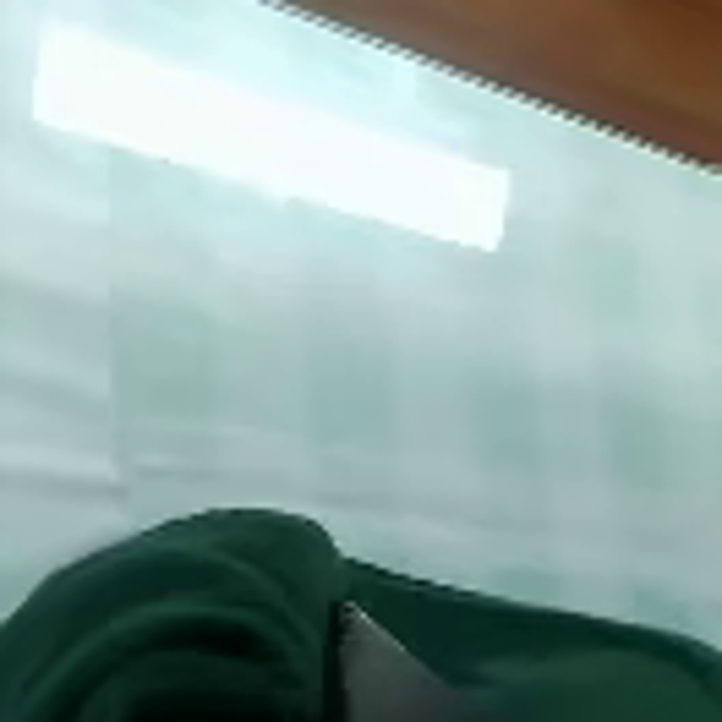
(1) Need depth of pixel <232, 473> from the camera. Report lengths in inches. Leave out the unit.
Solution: 16.7
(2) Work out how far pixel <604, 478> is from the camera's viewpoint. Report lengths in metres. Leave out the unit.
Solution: 0.533
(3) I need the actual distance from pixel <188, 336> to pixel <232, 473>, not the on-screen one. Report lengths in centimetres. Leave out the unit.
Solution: 4.7
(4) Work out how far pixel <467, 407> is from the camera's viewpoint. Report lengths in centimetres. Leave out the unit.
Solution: 49.8
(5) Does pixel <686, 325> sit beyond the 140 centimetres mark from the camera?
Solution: No.
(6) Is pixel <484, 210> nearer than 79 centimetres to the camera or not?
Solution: Yes.
